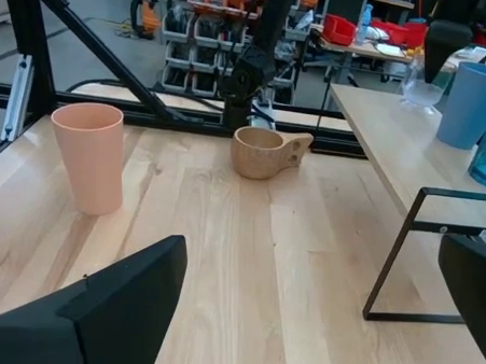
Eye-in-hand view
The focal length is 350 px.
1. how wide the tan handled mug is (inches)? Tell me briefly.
Around 3.5 in across.
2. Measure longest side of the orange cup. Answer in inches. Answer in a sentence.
I'd put the orange cup at 5.7 in.
